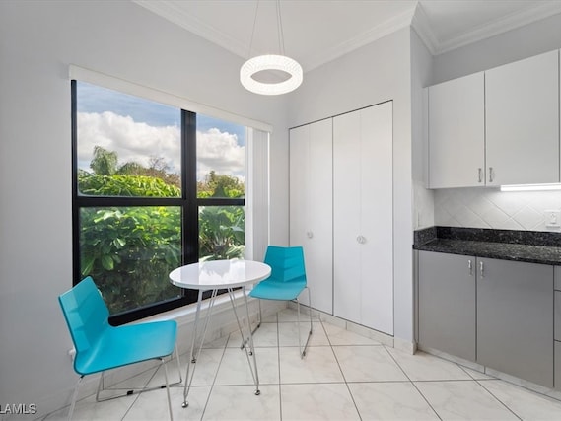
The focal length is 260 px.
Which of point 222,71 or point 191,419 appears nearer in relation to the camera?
point 191,419

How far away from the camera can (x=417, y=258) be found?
86.8 inches

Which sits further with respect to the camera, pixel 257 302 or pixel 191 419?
pixel 257 302

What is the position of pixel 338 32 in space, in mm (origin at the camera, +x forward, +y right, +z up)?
(2401, 543, 1660)

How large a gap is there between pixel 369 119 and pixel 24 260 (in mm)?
2760

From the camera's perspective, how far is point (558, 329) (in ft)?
5.33

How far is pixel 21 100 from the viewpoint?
4.95ft

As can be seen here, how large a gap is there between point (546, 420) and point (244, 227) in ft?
8.59

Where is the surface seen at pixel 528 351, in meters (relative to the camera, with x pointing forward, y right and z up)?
(1.72, 1.68, -0.95)

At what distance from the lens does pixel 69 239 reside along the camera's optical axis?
1.69 m

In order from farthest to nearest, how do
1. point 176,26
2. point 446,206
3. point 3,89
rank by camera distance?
point 446,206, point 176,26, point 3,89

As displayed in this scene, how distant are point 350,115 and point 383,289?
1.71 metres

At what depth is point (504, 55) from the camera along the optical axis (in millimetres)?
2304

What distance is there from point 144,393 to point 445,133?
3.12 metres

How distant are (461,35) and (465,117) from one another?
906 mm

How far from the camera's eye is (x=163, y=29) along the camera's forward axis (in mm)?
2117

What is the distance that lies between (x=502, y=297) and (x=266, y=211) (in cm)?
216

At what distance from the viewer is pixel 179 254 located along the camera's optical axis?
7.72 feet

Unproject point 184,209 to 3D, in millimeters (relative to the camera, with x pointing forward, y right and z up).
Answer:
(2350, -861, 9)

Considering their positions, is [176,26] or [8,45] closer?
[8,45]

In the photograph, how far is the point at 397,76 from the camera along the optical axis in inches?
89.2

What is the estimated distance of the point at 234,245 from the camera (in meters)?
2.80

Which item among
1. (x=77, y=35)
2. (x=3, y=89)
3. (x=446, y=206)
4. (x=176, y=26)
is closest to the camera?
(x=3, y=89)
